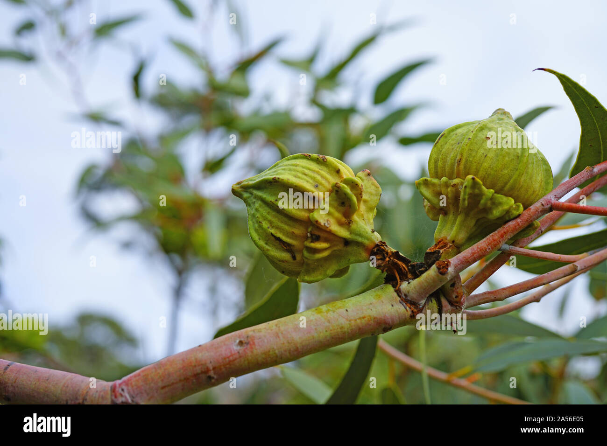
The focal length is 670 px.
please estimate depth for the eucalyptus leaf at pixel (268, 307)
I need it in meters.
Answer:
~0.208 meters
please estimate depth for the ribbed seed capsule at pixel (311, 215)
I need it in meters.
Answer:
~0.170 meters
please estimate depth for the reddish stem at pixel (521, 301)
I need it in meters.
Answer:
~0.183 meters
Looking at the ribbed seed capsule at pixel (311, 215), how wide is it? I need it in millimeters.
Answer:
~33 millimeters
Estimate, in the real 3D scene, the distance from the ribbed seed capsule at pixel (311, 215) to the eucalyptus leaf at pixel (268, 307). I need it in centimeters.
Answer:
~4.9 centimeters
